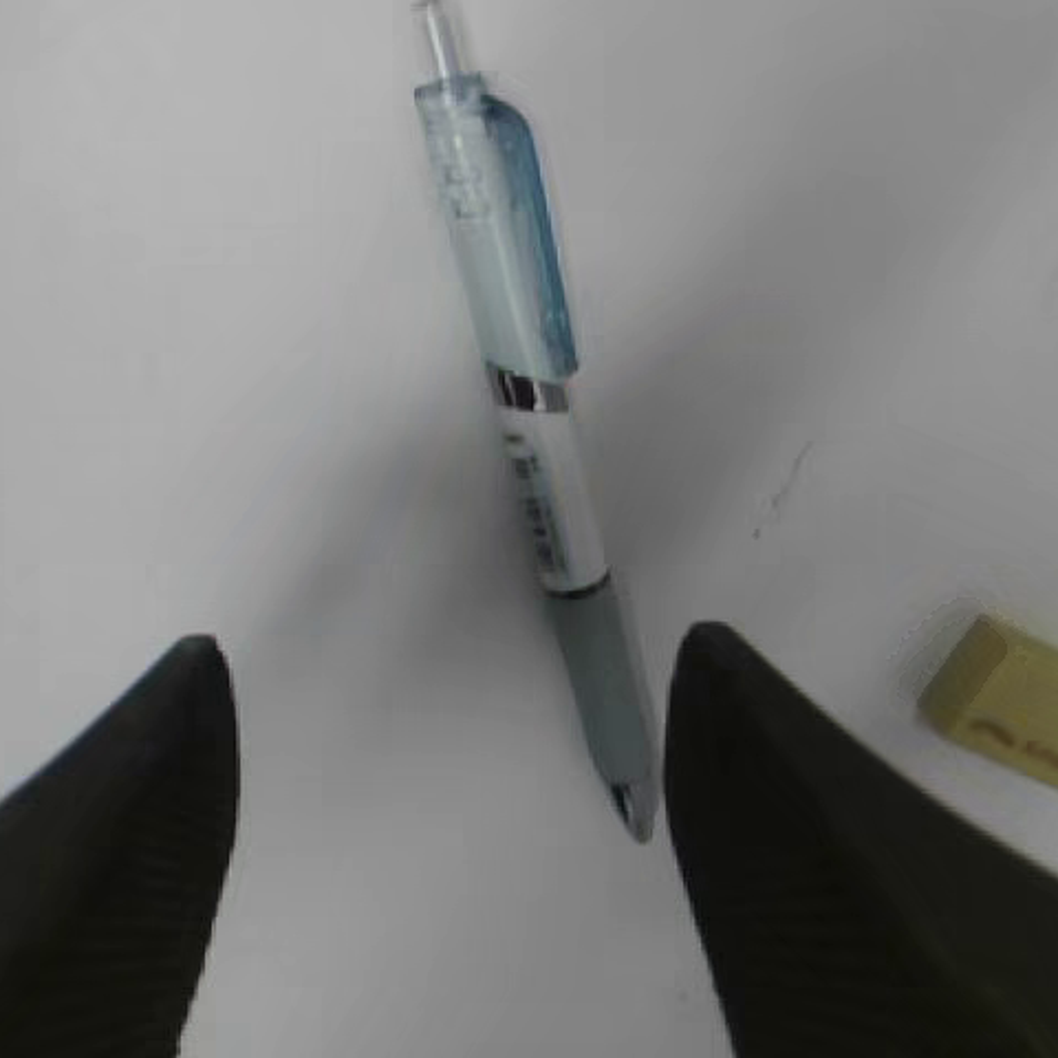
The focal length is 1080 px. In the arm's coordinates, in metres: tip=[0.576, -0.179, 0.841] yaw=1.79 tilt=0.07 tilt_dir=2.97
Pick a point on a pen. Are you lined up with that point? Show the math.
Pen: at (486, 159)
Going straight down, the gripper lands at: (437, 500)
Gap right in the picture ≈ 0.007 m
Gap up in the picture ≈ 0.056 m
Picture right, in the arm's axes = (cos(yaw), sin(yaw)) = (cos(1.79), sin(1.79)) = (-0.217, 0.976)
Picture up, in the arm's axes = (-sin(yaw), cos(yaw)) = (-0.976, -0.217)
Move = gap right × picture right + gap up × picture up = 0.007 × (-0.217, 0.976) + 0.056 × (-0.976, -0.217) = (-0.056, -0.005) m
Target = tip + move = (0.576, -0.179) + (-0.056, -0.005) = (0.520, -0.184) m
Distance to move = √((-0.056)² + (-0.005)²) = 0.056 m
Lined up (within 0.02 m)? 0.056 ≥ 0.02, so no
